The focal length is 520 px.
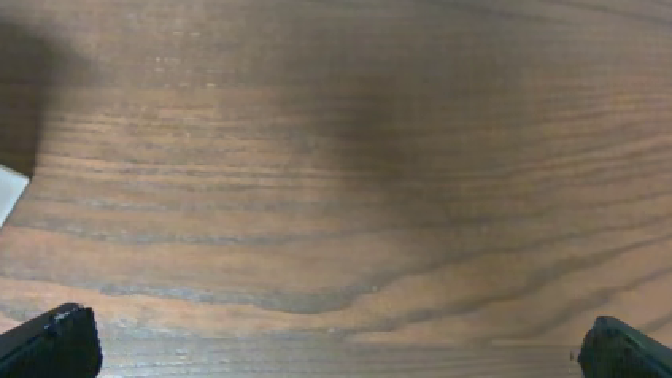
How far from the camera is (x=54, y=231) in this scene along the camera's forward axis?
0.259m

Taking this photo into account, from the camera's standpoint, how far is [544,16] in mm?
313

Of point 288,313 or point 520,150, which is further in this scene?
point 520,150

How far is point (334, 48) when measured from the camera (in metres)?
0.294

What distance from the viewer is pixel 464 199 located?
28.6cm

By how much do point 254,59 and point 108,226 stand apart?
0.118m

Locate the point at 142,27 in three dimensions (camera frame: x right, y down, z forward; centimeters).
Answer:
(-10.8, -9.0, 28.3)

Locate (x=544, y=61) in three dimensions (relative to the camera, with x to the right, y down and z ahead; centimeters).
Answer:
(12.6, -7.7, 30.7)

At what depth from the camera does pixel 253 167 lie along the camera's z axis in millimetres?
276

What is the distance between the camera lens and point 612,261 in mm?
289

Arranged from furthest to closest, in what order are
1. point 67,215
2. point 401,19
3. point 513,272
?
point 401,19
point 513,272
point 67,215

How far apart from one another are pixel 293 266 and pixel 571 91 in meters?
0.194

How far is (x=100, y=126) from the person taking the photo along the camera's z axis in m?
0.271

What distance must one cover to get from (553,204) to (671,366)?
0.230 metres

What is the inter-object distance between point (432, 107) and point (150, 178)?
0.525 feet

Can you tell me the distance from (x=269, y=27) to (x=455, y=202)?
0.144 m

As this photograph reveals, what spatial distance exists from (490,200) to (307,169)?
0.338 feet

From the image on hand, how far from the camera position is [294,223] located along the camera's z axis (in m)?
0.273

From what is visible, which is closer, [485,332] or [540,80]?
[485,332]

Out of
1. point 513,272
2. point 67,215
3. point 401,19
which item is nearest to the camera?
point 67,215

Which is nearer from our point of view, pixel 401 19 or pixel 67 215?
pixel 67 215

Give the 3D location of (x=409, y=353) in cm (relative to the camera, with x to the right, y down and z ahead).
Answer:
(3.8, 8.4, 26.8)

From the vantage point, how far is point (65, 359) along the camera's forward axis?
89 mm
